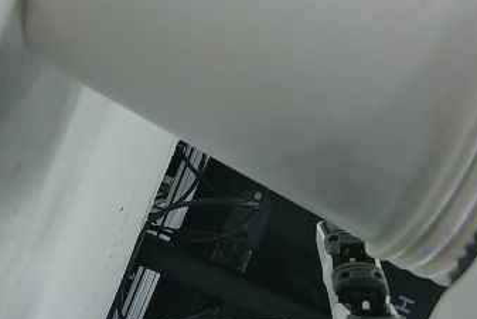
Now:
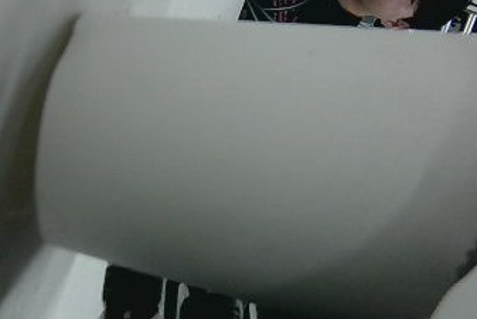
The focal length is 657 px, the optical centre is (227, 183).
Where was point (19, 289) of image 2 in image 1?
[16, 129]
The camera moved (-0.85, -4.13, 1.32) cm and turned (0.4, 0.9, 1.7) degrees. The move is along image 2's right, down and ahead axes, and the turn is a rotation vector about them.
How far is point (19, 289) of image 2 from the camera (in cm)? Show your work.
Match in image 1: (16, 129)
Lens distortion: small
With the camera's turn undone = (16, 129) rotated by (-0.4, -0.9, -1.7) degrees = (3, 140)
Parallax in y = 140 - 289 = -149 px
Pixels from centre = 140 - 183 = -43 px
Depth = (focal length * move down - pixels from centre * move ahead) / parallax = (657 * (-4.13) - (-43) * 1.32) / (-149) = (-2713.41 - (-56.76)) / (-149) = -2656.65 / (-149) = 17.8 cm
